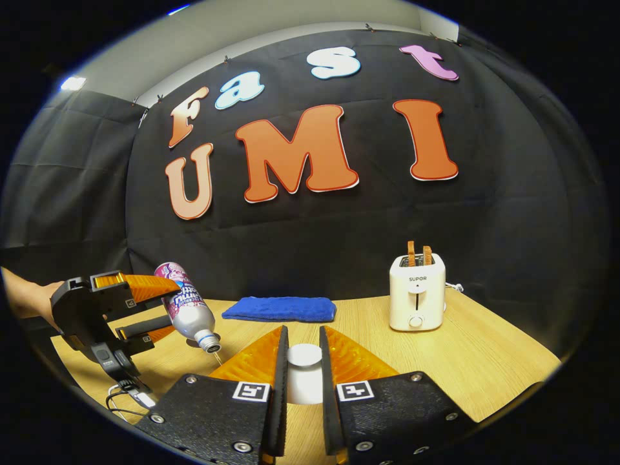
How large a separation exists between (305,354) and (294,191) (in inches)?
19.63

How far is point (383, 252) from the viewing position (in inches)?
20.52

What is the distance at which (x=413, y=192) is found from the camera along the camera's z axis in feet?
1.541

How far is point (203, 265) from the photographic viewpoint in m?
0.675

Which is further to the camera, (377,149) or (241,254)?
(241,254)

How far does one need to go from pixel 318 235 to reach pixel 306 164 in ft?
0.738

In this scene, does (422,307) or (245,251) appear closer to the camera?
(422,307)

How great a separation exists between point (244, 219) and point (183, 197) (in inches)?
12.08

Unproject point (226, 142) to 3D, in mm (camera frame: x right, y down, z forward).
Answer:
(-282, -354, 597)

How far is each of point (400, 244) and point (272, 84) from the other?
2.383ft

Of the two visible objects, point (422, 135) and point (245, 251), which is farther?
point (245, 251)

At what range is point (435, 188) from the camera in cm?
44.7

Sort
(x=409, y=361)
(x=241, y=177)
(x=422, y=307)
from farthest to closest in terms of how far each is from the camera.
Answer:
(x=241, y=177) → (x=422, y=307) → (x=409, y=361)

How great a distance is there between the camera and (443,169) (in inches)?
16.76

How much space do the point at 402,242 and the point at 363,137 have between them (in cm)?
33.1

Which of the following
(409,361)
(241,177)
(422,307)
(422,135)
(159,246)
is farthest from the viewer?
(159,246)

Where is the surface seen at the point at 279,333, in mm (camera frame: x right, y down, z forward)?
(-22, 83, 131)

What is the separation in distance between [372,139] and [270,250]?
46.2cm

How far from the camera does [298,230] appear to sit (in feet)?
1.869

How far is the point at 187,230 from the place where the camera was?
26.49 inches

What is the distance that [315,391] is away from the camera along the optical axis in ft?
0.250

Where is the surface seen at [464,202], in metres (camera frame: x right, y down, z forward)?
(0.414, -0.094, 0.425)

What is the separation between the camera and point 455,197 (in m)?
0.432
